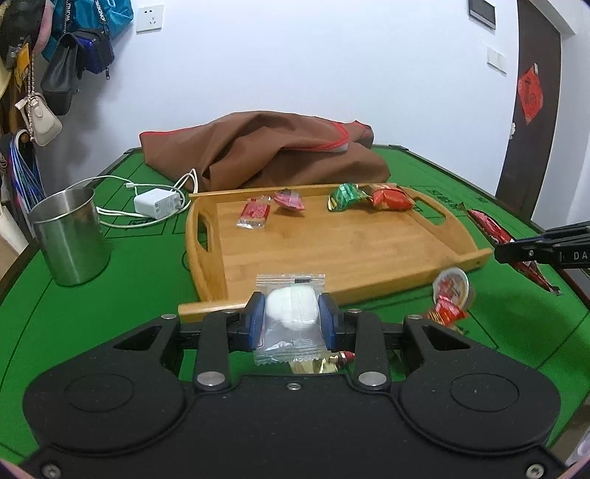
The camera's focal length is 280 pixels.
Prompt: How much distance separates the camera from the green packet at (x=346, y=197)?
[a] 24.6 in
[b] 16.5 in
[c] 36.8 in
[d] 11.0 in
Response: [b] 16.5 in

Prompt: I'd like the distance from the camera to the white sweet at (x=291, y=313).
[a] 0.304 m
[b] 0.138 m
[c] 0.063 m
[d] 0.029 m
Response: [b] 0.138 m

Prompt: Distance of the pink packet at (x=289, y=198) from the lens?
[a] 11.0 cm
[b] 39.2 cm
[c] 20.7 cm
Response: [b] 39.2 cm

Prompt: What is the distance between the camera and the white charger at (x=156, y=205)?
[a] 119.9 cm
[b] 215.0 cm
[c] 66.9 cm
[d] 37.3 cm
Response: [d] 37.3 cm

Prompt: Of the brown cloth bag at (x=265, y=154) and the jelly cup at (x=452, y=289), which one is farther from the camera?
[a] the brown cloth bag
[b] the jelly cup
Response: [a] the brown cloth bag

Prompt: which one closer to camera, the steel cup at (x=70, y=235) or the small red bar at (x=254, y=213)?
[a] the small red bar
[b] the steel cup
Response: [b] the steel cup

